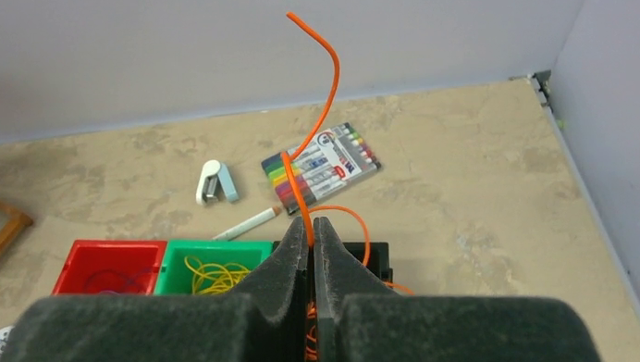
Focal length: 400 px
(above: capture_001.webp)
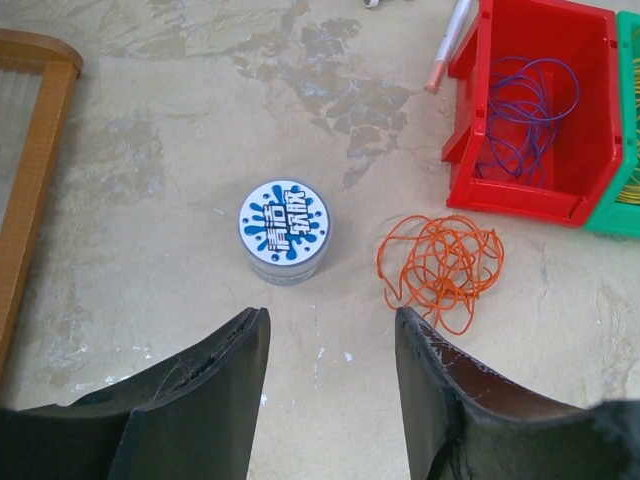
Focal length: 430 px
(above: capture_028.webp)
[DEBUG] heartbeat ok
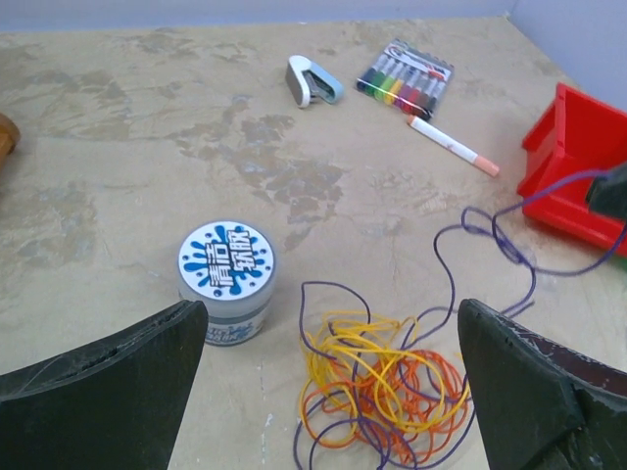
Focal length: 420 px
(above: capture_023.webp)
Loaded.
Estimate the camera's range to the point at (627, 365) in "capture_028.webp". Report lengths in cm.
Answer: 34.9cm.
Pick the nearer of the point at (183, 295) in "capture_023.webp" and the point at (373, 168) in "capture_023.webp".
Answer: The point at (183, 295) in "capture_023.webp".
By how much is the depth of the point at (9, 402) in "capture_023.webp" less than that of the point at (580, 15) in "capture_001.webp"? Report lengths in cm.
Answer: 46.0cm.
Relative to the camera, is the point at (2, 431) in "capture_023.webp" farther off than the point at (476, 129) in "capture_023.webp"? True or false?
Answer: False.
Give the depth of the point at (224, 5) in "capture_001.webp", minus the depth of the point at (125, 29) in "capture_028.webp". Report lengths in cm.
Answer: 10.8cm.
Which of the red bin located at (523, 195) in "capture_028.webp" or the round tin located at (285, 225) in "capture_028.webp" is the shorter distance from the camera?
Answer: The round tin.
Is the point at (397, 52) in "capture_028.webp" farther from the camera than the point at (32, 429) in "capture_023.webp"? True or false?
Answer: True.
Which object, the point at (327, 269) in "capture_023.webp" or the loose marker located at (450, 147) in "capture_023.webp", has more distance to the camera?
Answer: The loose marker located at (450, 147) in "capture_023.webp".
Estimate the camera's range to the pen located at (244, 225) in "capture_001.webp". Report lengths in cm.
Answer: 52.2cm.
